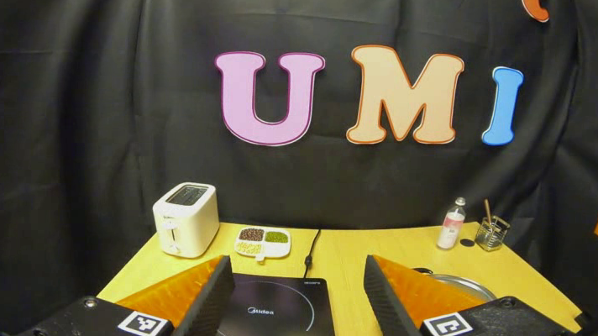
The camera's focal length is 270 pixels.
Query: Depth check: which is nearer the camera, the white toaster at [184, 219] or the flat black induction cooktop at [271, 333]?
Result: The flat black induction cooktop
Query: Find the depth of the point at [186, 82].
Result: About 28.1 inches
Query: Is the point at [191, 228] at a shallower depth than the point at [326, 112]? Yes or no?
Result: Yes
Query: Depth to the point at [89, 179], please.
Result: About 25.9 inches
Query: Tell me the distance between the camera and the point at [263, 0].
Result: About 25.2 inches
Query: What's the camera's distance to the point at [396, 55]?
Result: About 26.7 inches
